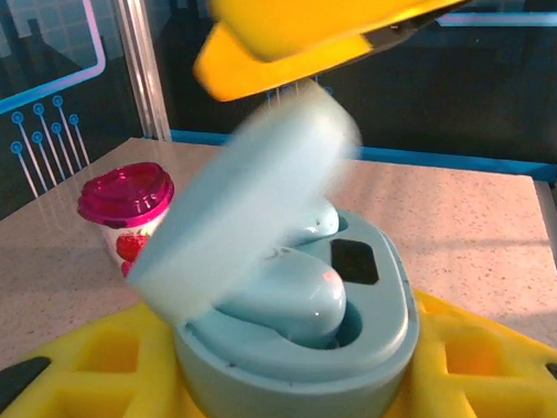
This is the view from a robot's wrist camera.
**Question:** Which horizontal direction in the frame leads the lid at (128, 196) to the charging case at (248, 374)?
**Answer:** right

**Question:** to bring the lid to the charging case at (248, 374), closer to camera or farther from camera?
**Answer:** closer

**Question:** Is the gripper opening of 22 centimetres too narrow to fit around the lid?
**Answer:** No

